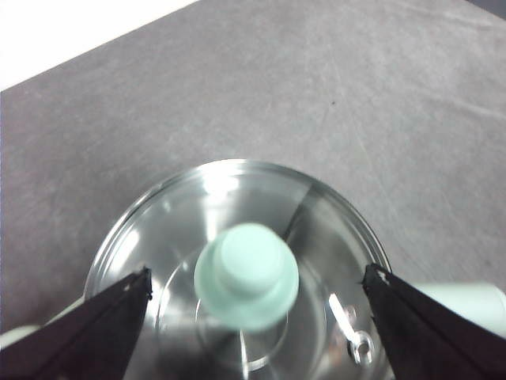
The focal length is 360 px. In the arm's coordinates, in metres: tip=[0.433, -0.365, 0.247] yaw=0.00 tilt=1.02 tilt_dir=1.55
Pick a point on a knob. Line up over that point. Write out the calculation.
Knob: at (246, 272)
Where the gripper would land: (259, 319)
Offset right in the picture ≈ -0.006 m
Offset up in the picture ≈ 0.012 m
Picture right, in the arm's axes = (cos(yaw), sin(yaw)) = (cos(0.00), sin(0.00)) = (1.000, 0.000)
Picture up, in the arm's axes = (-sin(yaw), cos(yaw)) = (0.000, 1.000)
Move = offset right × picture right + offset up × picture up = -0.006 × (1.000, 0.000) + 0.012 × (0.000, 1.000) = (-0.006, 0.012) m
Goal = tip + move = (0.433, -0.365) + (-0.006, 0.012) = (0.427, -0.353) m
Length of the move = √((-0.006)² + 0.012²) = 0.013 m
Lined up before the move (within 0.02 m)? 0.013 < 0.02, so yes
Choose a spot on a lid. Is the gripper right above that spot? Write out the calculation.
Lid: at (174, 229)
Where the gripper would land: (259, 319)
Offset right in the picture ≈ -0.050 m
Offset up in the picture ≈ 0.062 m
Picture right, in the arm's axes = (cos(yaw), sin(yaw)) = (cos(0.00), sin(0.00)) = (1.000, 0.000)
Picture up, in the arm's axes = (-sin(yaw), cos(yaw)) = (0.000, 1.000)
Move = offset right × picture right + offset up × picture up = -0.050 × (1.000, 0.000) + 0.062 × (0.000, 1.000) = (-0.050, 0.062) m
Goal = tip + move = (0.433, -0.365) + (-0.050, 0.062) = (0.383, -0.303) m
Length of the move = √((-0.050)² + 0.062²) = 0.080 m
Lined up (within 0.02 m)? 0.080 ≥ 0.02, so no
